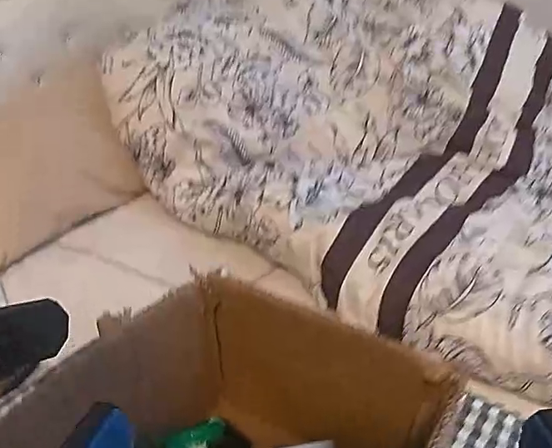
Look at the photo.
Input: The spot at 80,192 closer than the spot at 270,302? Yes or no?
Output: no
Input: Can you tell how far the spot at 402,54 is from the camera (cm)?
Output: 76.3 centimetres
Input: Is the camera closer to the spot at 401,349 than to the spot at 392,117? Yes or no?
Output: yes
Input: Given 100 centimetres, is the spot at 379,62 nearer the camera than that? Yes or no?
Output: yes
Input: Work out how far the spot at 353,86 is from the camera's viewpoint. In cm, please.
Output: 79.5 centimetres
